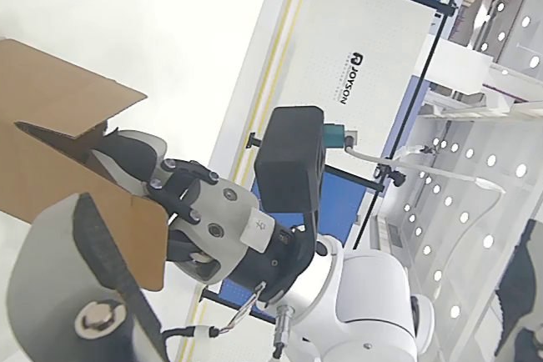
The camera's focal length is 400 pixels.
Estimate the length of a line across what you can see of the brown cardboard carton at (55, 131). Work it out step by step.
Real size ≈ 10.7 cm
Opposite edges: (12, 216), (87, 71)
Size in the image = √((87 - 12)² + (216 - 71)²) = 163 px
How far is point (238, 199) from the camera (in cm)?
29.4
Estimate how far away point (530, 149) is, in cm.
637.4
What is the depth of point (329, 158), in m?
3.207
